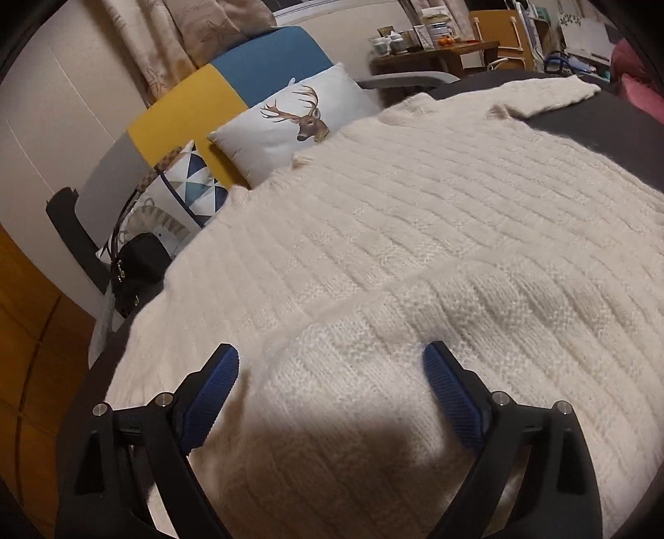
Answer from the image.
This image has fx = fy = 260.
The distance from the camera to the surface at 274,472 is 10cm.
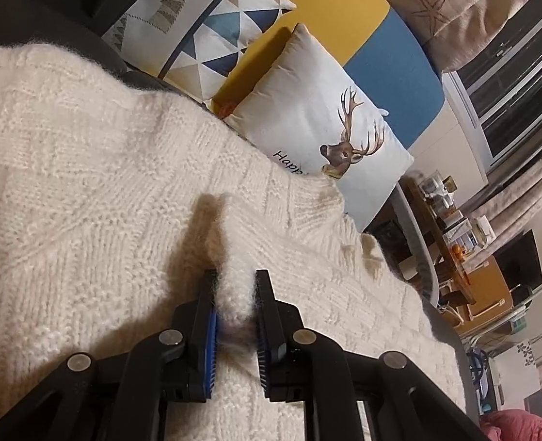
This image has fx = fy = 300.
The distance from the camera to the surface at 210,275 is 11cm.
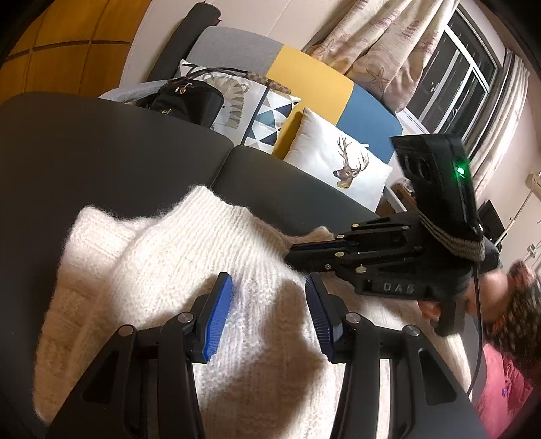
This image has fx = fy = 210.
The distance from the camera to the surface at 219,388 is 7cm.
